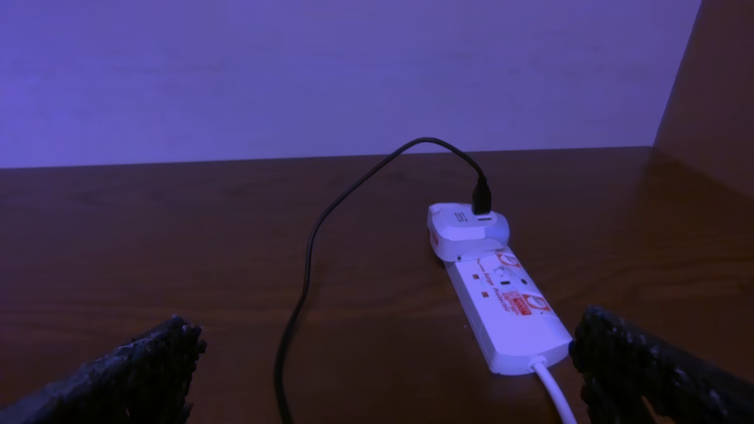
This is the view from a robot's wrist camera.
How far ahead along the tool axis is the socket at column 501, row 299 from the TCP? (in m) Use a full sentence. Only counting the approach direction, the socket at column 501, row 299 is forward of the fingertip plane by 0.178 m.
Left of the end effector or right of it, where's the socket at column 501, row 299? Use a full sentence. The lateral correction needed for the socket at column 501, row 299 is to the right.
